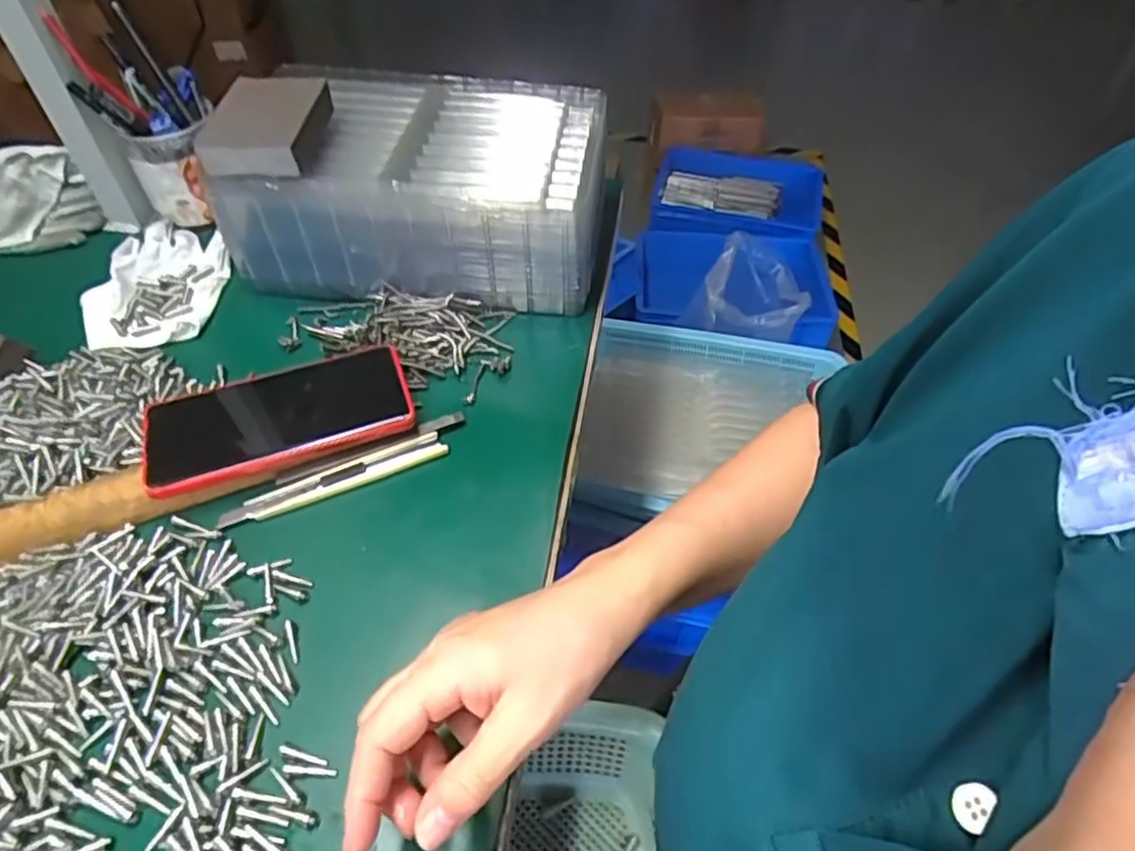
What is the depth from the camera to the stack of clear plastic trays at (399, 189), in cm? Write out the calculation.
Opposite edges: (201, 166), (602, 194)
True size parallel to the image plane ≈ 32.7 cm
Apparent size = sqrt((602 - 201)^2 + (194 - 166)^2) = 402 px
Focal length ≈ 690 px
Depth = focal length * true size / apparent size = 690 * 32.7 / 402 = 56.1 cm
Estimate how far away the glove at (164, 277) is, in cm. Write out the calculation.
Opposite edges: (81, 294), (220, 294)
True size parallel to the image plane ≈ 11.2 cm
Apparent size = 220 - 81 = 139 px
Depth = focal length * true size / apparent size = 690 * 11.2 / 139 = 55.6 cm
